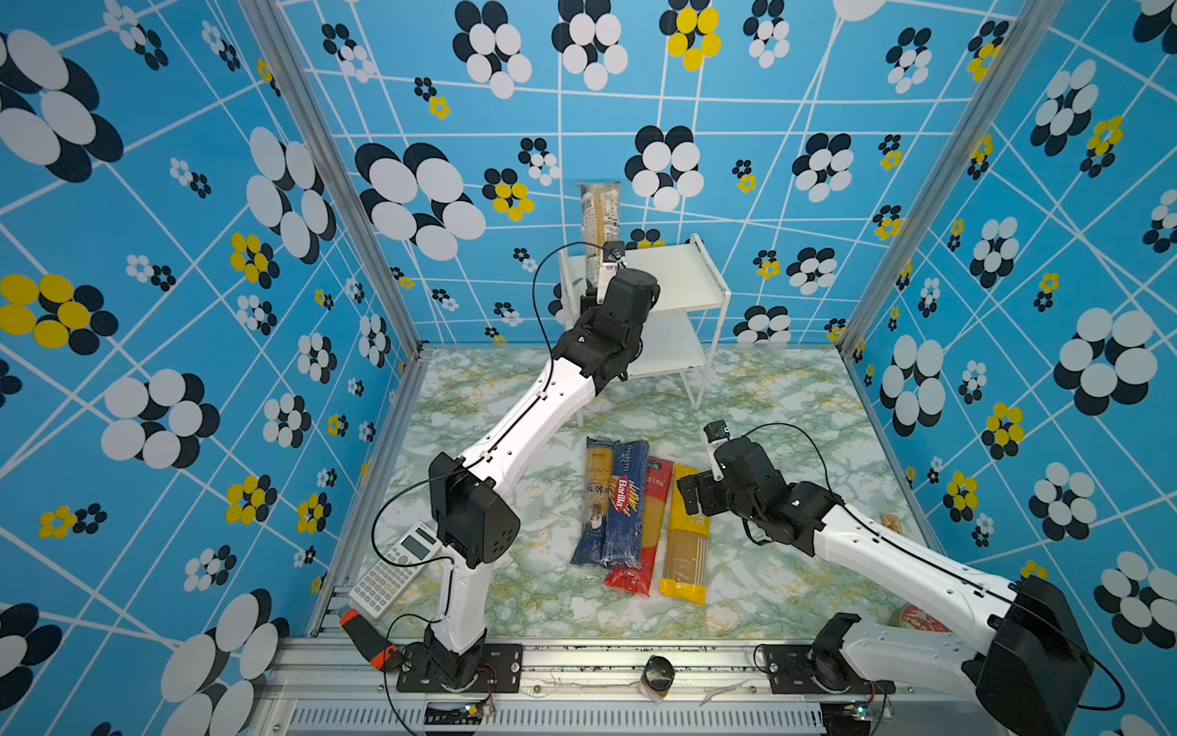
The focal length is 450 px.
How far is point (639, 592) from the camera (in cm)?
81.2
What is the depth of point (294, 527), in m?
0.812
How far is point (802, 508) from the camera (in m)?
0.571
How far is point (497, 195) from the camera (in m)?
0.952
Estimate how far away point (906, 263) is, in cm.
101.6
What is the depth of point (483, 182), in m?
0.925
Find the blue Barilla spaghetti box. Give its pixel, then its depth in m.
(630, 461), 0.951 m
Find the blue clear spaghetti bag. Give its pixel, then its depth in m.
(590, 549), 0.849 m
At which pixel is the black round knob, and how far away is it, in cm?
(658, 673), 65.5 cm
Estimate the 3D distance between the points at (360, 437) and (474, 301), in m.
0.421
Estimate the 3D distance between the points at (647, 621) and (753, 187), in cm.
87.0
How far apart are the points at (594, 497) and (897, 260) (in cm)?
85.7
